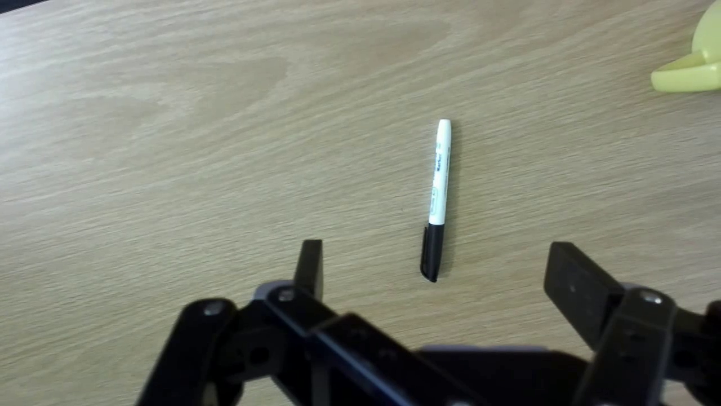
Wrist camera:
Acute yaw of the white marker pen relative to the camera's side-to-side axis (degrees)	85 deg
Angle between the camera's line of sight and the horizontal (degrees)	76 deg
